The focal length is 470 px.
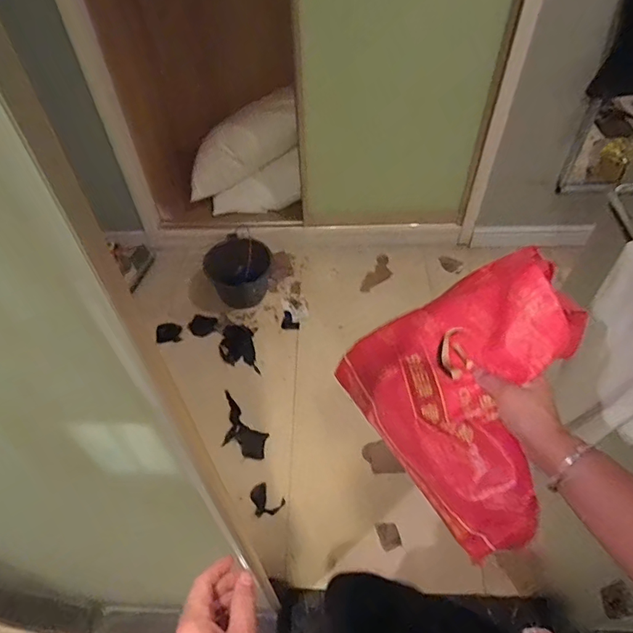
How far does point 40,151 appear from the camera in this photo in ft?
4.996

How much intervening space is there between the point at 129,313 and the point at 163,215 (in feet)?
1.588

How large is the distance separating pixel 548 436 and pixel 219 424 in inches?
48.37

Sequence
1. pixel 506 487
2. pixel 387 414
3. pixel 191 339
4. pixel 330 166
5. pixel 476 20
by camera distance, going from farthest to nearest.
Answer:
pixel 330 166, pixel 191 339, pixel 476 20, pixel 387 414, pixel 506 487

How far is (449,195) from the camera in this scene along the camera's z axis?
6.061 feet

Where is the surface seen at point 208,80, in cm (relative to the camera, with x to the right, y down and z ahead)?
(-42.2, -91.4, 184.1)

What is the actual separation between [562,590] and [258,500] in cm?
82.3

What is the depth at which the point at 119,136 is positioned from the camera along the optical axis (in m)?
1.719

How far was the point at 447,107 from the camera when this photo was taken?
167.5 centimetres

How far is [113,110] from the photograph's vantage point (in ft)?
5.437

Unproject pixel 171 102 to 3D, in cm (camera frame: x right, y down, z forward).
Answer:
(-59.5, -87.1, 192.0)

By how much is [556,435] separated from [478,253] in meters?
1.532

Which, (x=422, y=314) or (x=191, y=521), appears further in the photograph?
(x=191, y=521)

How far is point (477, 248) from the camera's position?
6.354 ft

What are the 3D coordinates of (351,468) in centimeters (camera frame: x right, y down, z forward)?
(10.5, 46.3, 141.4)

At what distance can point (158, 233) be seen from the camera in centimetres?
201.6

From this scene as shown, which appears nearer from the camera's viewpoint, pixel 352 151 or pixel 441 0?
pixel 441 0

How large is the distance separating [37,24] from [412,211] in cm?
139.7

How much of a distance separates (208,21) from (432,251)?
1.191 metres

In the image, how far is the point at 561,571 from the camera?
1174 mm

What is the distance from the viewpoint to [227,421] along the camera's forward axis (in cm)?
155.4

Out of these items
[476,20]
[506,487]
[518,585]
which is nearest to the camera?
[506,487]

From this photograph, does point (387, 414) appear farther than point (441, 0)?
No
